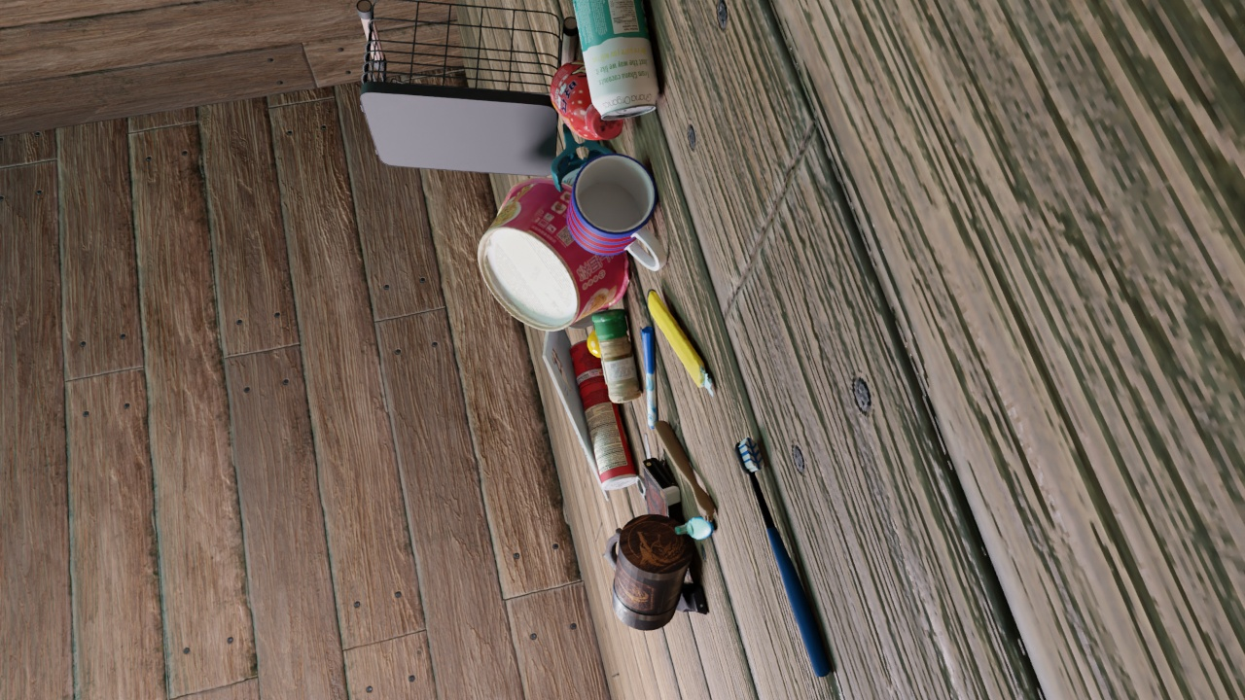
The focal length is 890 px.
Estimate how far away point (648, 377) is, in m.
0.970
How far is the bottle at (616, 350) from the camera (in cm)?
107.2
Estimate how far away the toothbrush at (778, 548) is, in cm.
61.7
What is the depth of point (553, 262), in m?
0.968
